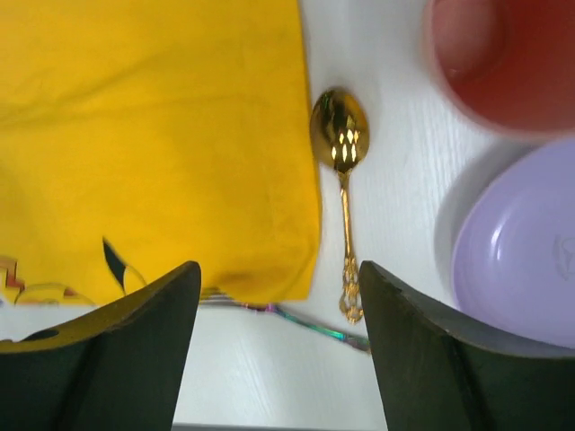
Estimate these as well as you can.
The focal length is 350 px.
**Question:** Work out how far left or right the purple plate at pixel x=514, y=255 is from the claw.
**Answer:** The horizontal offset in the image from the tool tip to the purple plate at pixel x=514, y=255 is 0.18 m to the right.

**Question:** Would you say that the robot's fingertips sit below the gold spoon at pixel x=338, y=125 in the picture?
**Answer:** Yes.

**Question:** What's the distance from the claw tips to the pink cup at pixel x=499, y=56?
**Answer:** Distance from the claw tips to the pink cup at pixel x=499, y=56 is estimated at 0.20 m.

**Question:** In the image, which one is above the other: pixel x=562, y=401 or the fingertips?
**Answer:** The fingertips appear above pixel x=562, y=401 in the image.

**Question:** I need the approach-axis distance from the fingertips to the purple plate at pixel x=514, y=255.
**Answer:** The gripper's remaining advance to be level with the purple plate at pixel x=514, y=255 is 0.07 m.

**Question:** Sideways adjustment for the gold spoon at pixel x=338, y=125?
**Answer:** The sideways correction needed to align the end effector with the gold spoon at pixel x=338, y=125 is 0.04 m to the right.

